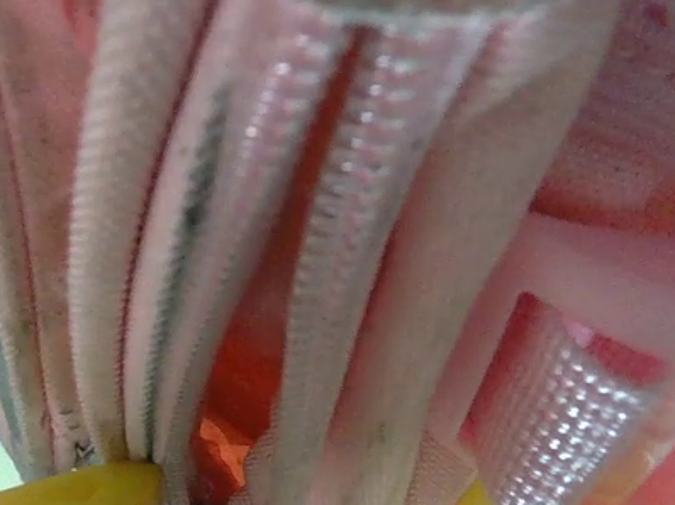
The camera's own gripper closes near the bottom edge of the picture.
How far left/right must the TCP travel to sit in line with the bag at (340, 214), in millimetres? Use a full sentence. Lining my fingers up with the bag takes a sideways move of 3 mm to the right.
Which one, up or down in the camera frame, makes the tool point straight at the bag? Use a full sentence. Pointing the TCP at the bag means moving it in the image up.
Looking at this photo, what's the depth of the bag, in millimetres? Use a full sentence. The camera sees the bag at a depth of 59 mm.
